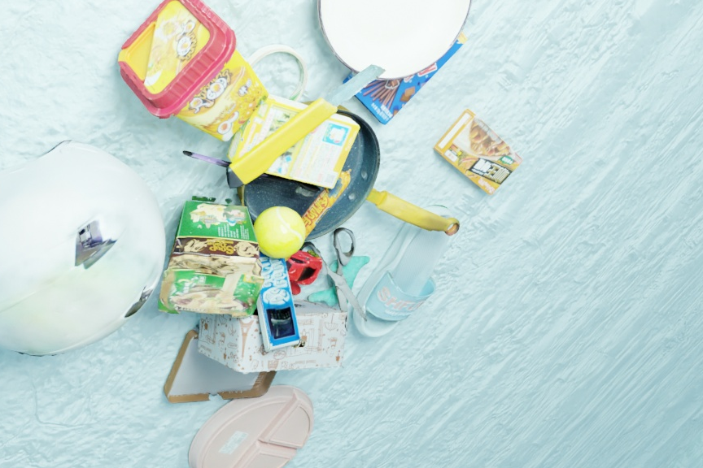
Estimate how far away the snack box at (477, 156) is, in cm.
111.4
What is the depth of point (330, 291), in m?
1.11
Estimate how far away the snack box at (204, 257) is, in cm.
91.1
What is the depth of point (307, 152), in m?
0.86
